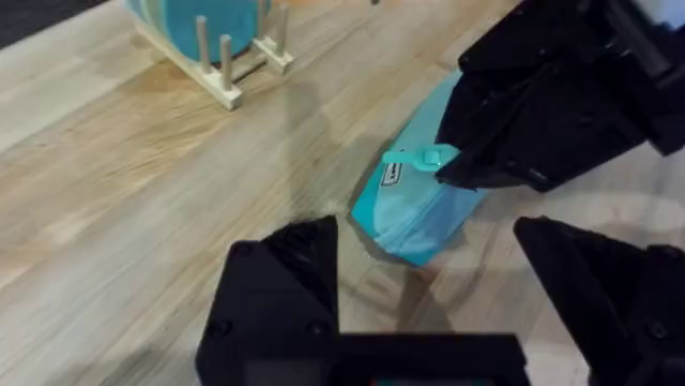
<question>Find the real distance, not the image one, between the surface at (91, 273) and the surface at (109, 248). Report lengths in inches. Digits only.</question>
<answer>0.8</answer>
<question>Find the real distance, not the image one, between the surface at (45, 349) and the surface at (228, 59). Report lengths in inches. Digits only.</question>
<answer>9.4</answer>
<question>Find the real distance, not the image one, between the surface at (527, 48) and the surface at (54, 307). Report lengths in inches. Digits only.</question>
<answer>12.7</answer>
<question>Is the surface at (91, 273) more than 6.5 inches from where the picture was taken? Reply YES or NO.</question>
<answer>YES</answer>
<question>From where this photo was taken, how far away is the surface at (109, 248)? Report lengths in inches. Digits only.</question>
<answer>11.1</answer>
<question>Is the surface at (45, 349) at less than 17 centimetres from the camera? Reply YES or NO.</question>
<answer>NO</answer>
